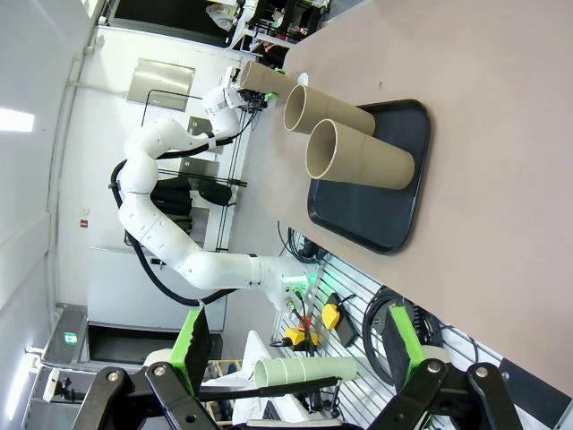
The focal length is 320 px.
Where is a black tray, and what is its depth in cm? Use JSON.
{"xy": [372, 217], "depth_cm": 57.1}
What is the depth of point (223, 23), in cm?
349.3
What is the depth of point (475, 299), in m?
0.358
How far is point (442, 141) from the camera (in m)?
0.436
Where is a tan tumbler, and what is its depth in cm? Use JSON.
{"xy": [343, 154], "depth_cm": 41.3}
